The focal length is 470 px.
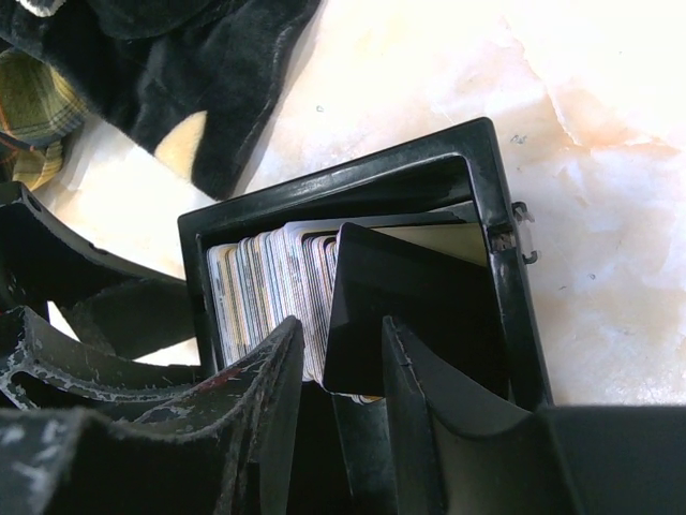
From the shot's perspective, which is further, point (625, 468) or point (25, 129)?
point (25, 129)

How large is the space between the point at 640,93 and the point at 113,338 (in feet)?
0.84

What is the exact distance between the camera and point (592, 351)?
188mm

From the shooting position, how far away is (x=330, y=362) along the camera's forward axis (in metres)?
0.14

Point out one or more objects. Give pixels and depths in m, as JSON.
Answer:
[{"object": "dark upright panel", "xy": [405, 300], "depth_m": 0.145}]

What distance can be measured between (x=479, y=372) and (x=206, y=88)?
0.21 metres

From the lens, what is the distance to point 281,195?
159mm

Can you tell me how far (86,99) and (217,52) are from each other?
0.08 meters

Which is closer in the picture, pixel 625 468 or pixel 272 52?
pixel 625 468

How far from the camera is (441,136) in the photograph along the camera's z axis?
5.27 inches

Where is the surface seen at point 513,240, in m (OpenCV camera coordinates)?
(0.047, -0.005, 0.125)

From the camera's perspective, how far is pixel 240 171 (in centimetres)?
25.7

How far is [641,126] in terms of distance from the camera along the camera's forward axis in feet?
0.59

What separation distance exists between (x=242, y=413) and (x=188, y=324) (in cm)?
17.8

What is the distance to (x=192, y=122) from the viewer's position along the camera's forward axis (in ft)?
0.85

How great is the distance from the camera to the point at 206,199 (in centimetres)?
27.3

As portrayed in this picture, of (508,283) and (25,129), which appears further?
(25,129)

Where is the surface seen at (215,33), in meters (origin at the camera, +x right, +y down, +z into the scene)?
(-0.070, -0.124, 0.259)
